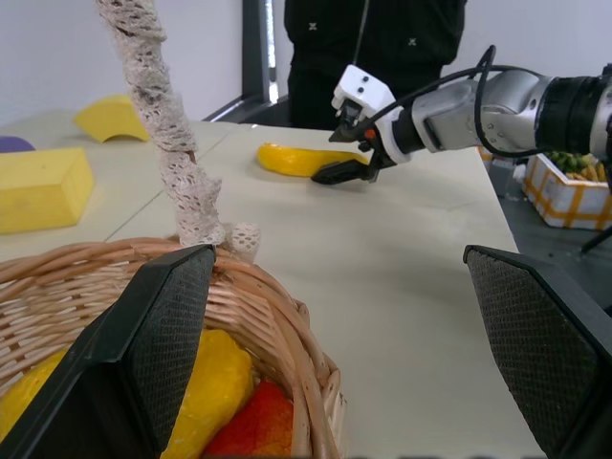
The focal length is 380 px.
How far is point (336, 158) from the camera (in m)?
0.492
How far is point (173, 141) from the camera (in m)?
0.155
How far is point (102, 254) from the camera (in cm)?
19.6
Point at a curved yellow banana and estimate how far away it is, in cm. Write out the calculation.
Location: (277, 158)
Opposite edges: (310, 176), (313, 150)
Size in pixels = sqrt((313 - 310)**2 + (176 - 150)**2) = 26 px
Physical size ~ 3.4 cm
Depth = focal length * physical size / size in pixels = 380 * 3.4 / 26 = 49.7 cm
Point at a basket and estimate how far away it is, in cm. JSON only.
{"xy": [55, 291], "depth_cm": 19.9}
